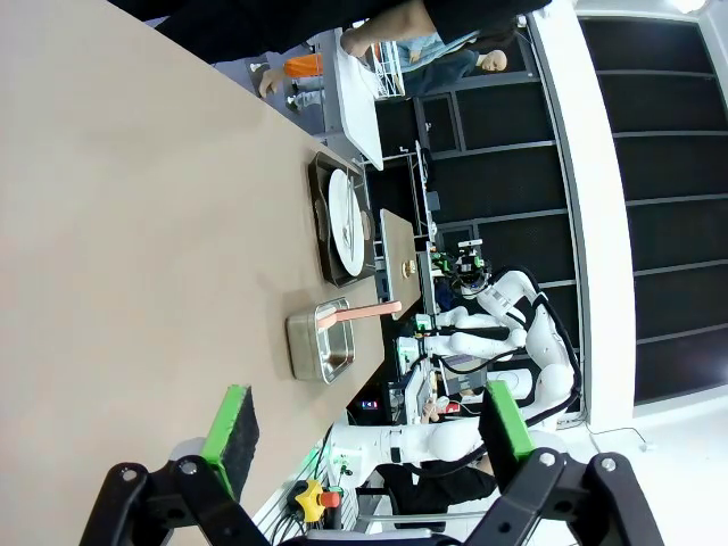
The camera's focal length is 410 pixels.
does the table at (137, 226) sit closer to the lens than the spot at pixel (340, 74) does Yes.
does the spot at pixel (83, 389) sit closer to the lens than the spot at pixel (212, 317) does Yes.
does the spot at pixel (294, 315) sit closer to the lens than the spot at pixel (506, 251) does Yes.
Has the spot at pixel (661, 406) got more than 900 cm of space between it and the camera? No.
